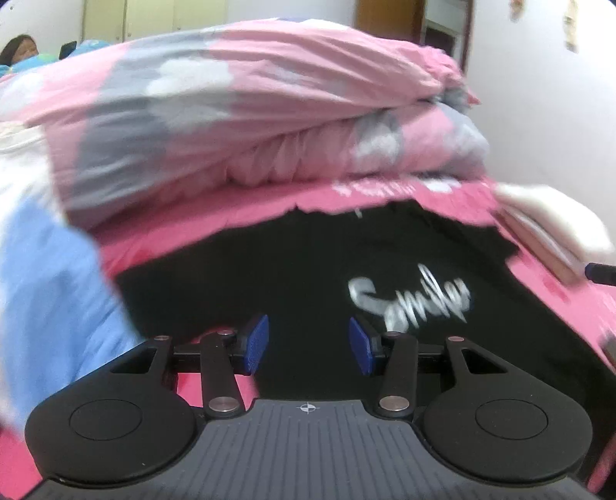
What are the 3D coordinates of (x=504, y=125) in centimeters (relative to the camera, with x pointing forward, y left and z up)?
(135.9, -120.0, 77.8)

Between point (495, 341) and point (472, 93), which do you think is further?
point (472, 93)

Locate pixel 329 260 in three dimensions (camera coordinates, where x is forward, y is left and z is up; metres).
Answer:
(0.398, -0.026, -0.012)

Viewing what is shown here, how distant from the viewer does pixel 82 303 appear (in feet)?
0.718

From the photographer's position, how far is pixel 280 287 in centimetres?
34.7

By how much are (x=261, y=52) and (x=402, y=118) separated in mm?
400

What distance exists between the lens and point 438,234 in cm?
48.0

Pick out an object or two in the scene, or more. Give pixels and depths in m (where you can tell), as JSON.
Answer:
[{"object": "black T-shirt", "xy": [288, 269], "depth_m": 0.375}, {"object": "pink bed sheet", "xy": [558, 307]}]

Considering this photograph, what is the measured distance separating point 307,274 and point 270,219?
0.139 meters

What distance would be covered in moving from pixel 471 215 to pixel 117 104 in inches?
27.63

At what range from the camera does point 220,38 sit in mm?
327

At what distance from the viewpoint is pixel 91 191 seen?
314 mm

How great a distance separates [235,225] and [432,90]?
1.980ft

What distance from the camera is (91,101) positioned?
0.852 ft

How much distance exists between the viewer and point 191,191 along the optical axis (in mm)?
480

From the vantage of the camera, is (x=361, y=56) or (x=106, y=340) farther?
(x=361, y=56)

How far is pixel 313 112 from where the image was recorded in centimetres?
45.8

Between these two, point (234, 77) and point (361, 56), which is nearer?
point (234, 77)
